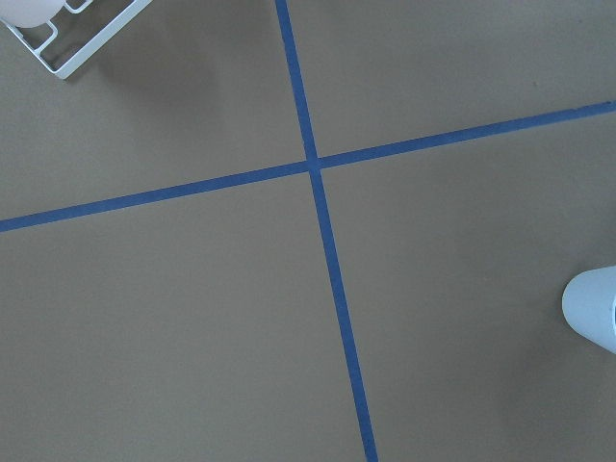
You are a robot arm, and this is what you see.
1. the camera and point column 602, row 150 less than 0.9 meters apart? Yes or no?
yes
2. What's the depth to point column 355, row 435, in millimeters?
Roughly 376 millimeters from the viewpoint.
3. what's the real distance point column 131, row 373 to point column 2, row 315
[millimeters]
Somewhere around 124 millimeters.
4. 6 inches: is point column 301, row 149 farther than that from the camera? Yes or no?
yes
